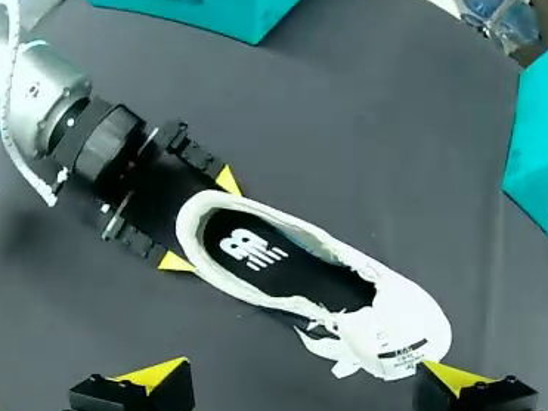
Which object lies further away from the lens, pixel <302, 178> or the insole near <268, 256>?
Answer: pixel <302, 178>
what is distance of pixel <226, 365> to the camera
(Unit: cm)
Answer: 29.5 cm
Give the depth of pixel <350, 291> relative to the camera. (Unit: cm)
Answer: 30.9 cm
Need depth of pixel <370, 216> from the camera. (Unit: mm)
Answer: 342 mm
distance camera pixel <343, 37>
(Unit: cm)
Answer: 40.7 cm
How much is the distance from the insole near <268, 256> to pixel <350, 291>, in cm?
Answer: 9.7 cm
